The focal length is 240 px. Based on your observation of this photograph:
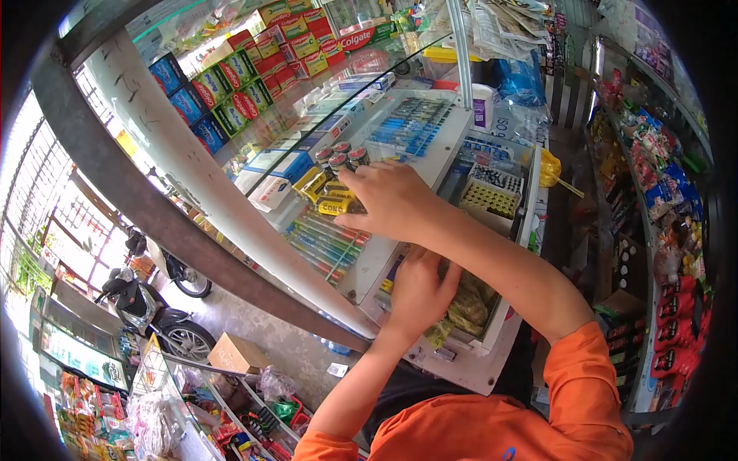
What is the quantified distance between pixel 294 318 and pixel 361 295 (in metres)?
0.15

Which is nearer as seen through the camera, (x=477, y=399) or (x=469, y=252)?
(x=469, y=252)

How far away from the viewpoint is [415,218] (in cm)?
24.6

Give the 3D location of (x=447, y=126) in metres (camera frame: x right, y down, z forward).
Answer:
(0.193, -0.234, 0.463)

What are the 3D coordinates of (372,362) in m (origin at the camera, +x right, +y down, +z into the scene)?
(0.016, 0.176, 0.282)

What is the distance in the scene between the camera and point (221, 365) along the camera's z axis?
1.12 m

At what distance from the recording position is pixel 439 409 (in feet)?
1.12

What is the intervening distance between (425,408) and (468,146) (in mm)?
594

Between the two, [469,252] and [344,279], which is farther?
[344,279]

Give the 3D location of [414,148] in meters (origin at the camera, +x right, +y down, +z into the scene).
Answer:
(0.105, -0.162, 0.438)

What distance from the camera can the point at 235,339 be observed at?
4.365 feet

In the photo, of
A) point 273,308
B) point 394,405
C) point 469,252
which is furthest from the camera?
point 394,405

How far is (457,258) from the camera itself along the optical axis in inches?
9.15

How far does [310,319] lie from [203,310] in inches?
84.15

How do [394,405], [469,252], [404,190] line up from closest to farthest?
[469,252] < [404,190] < [394,405]

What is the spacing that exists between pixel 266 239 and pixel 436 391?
1.668 feet

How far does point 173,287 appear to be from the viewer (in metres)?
2.27

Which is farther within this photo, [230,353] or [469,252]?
[230,353]

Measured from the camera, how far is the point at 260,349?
141.6 centimetres

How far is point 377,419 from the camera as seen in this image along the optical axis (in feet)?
1.36

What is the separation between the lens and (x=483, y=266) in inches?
8.78

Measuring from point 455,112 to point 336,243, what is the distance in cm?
42.6

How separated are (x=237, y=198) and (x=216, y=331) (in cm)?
195.7
